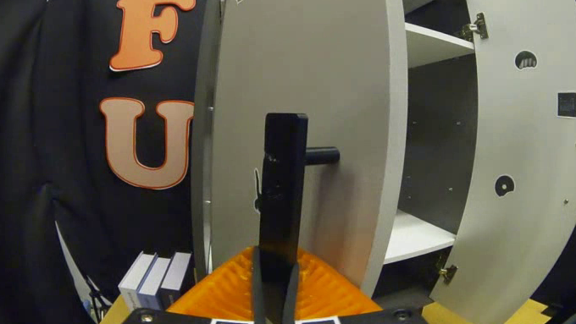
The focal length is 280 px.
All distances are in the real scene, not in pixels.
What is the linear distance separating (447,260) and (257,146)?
22.74 inches

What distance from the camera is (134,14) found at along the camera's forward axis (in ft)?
2.148

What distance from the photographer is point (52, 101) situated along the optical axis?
635mm

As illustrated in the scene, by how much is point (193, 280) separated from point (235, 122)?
16.15 inches

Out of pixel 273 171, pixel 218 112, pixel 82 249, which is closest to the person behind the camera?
pixel 273 171

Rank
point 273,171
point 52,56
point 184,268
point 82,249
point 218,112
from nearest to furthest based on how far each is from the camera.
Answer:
1. point 273,171
2. point 218,112
3. point 184,268
4. point 52,56
5. point 82,249

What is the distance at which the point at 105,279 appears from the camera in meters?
0.847

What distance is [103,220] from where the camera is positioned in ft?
2.630

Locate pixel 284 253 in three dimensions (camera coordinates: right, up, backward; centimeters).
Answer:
(-0.1, -4.8, -11.8)

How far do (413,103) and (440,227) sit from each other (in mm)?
376

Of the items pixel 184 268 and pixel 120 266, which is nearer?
pixel 184 268

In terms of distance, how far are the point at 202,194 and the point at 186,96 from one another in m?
0.535

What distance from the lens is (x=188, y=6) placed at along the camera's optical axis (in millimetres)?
698

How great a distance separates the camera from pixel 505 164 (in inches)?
15.19

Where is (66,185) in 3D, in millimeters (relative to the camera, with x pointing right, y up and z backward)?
(-760, -138, -714)

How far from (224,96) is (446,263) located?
624 mm

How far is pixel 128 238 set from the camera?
2.731ft

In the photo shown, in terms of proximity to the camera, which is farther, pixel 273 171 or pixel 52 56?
pixel 52 56

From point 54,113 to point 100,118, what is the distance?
188 mm

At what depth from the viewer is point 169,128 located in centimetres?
75.9

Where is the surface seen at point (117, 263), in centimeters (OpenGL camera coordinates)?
(-65.2, -49.5, -85.4)

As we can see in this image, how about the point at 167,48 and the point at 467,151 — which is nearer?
the point at 467,151

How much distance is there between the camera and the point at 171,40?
708 millimetres
